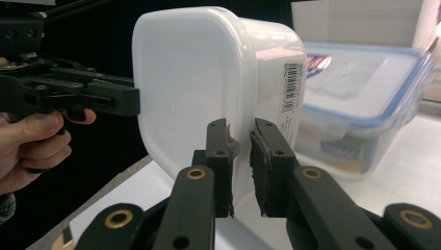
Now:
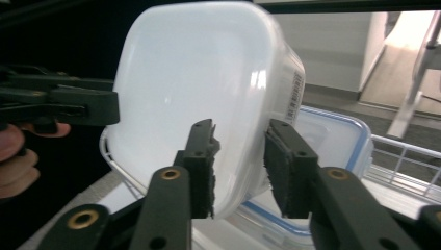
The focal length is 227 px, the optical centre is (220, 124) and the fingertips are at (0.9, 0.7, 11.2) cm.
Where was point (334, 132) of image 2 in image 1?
[387, 66]
